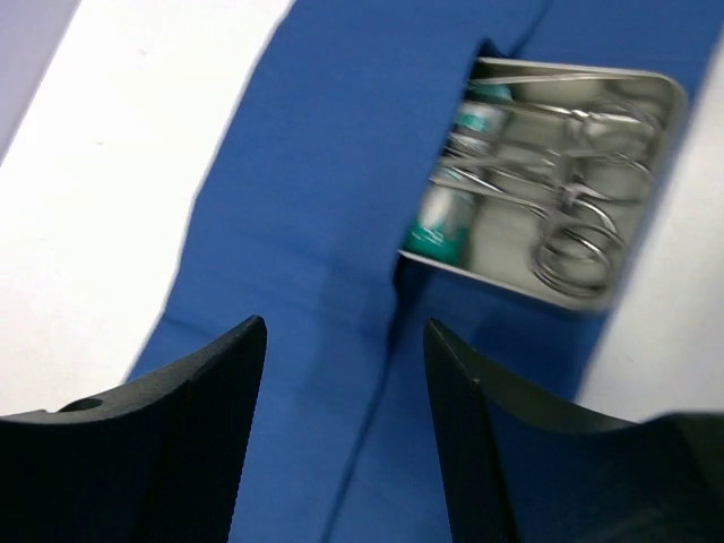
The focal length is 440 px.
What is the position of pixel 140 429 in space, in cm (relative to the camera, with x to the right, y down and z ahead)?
(-3.4, 2.4, 6.7)

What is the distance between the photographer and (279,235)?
8.44 inches

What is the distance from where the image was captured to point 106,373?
11.11 inches

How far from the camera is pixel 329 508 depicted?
0.194 meters

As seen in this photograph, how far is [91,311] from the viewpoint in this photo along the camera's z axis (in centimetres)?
30.6

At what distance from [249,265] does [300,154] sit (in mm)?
63

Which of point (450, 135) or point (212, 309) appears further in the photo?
point (212, 309)

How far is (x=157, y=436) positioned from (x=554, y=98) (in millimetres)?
180

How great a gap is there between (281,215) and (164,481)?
0.151m

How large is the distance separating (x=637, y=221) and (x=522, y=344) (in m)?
0.063

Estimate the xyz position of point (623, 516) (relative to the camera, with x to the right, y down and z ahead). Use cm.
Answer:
(2.6, 2.4, 4.3)

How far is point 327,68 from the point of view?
0.702 ft

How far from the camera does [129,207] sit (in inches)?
12.37

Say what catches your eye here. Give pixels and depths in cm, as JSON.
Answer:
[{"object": "tray", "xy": [663, 95], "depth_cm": 15.0}, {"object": "white-green packet", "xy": [446, 215], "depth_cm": 17.6}]

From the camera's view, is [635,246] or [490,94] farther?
[490,94]

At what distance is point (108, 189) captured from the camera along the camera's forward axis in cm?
33.2

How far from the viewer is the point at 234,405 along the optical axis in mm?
115

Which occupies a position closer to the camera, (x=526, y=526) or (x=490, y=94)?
(x=526, y=526)
